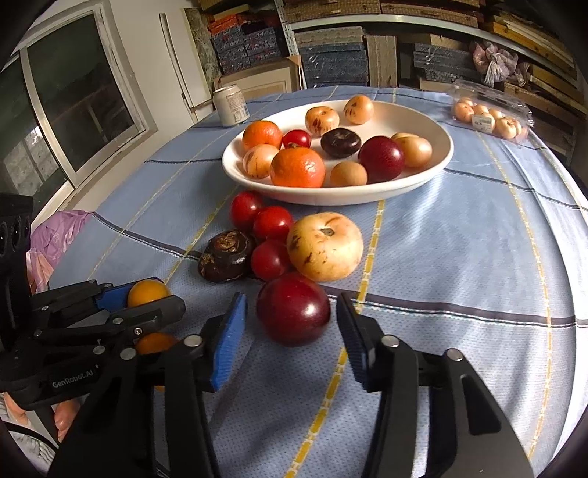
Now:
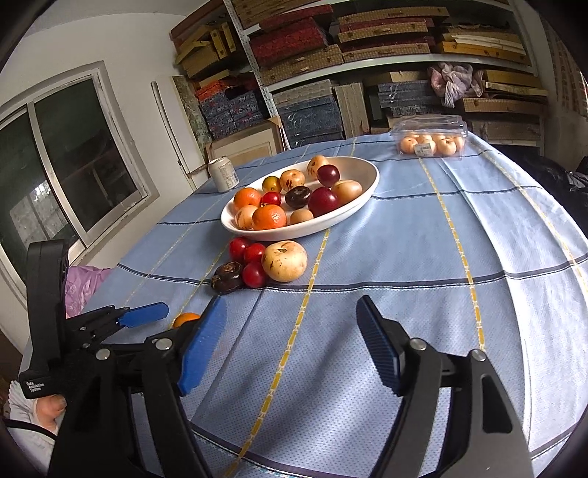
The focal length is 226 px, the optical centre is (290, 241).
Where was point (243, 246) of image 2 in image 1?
[253, 208]
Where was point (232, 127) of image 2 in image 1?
[245, 62]
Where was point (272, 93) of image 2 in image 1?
[295, 31]
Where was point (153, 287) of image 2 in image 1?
[125, 250]
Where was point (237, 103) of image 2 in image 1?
[254, 38]
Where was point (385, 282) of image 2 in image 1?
[469, 308]
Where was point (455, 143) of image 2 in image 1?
[516, 127]
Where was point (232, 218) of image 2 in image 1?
[238, 160]
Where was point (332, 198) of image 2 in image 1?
[396, 154]
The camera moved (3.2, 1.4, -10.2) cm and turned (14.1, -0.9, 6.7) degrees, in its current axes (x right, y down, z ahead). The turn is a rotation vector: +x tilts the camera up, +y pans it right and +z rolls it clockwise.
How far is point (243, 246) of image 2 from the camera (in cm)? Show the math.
Match in image 1: (253, 208)
Lens distortion: small
With the camera's turn undone = (253, 208) rotated by (-14.1, 0.9, -6.7) degrees = (256, 268)
Disparity in y = 268 - 246 = 22 px
Pixels from centre = 268 - 241 = 27 px
Depth = (focal length · move down - pixels from centre · move ahead) / disparity = (226 · 1.4 - 27 · (-10.2)) / 22 = (316.4 - (-275.4)) / 22 = 591.8 / 22 = 26.9 cm
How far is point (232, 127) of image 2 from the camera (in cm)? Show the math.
Match in image 1: (245, 62)
Lens distortion: too large to triangulate
Depth ≈ 155.9 cm
